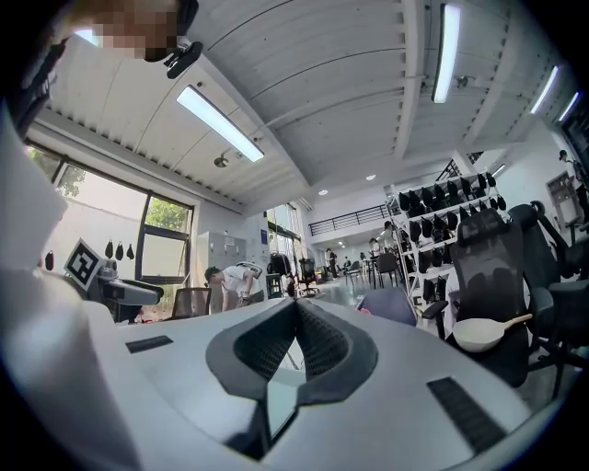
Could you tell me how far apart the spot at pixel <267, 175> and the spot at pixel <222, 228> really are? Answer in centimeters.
155.7 centimeters
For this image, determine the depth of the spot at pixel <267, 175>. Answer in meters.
2.664 meters
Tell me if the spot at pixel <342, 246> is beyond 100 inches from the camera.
yes
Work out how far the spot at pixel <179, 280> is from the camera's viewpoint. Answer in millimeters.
2086 millimeters
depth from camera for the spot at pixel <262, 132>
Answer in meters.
1.524 meters
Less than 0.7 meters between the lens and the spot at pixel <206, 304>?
no
